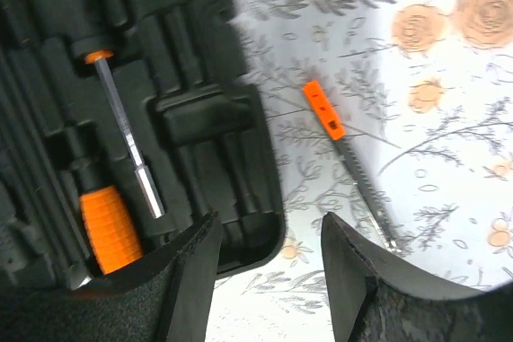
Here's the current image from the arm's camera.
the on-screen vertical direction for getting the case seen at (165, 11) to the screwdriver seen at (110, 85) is down
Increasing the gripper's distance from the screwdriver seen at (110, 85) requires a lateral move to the right.
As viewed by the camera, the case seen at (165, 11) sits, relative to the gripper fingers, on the left.
